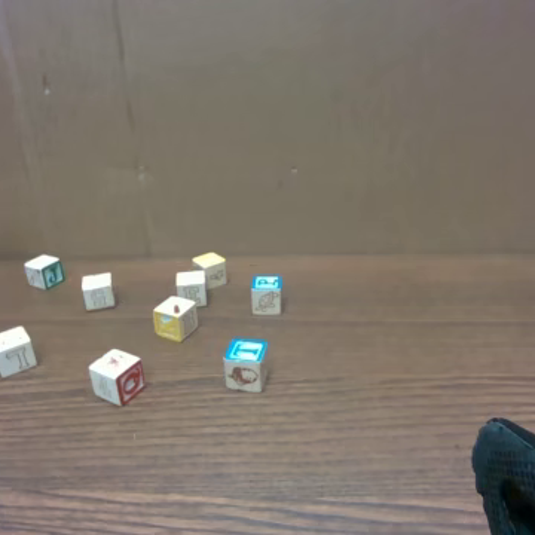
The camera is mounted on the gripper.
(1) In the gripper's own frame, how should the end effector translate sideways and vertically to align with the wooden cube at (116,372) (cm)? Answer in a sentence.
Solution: Go 10.2 centimetres left and 16.1 centimetres down.
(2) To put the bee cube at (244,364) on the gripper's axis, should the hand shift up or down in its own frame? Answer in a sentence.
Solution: Move the gripper down.
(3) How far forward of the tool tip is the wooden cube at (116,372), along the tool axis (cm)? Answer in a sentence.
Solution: It's 23.6 centimetres.
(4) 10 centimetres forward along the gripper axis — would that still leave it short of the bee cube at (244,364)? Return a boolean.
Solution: True
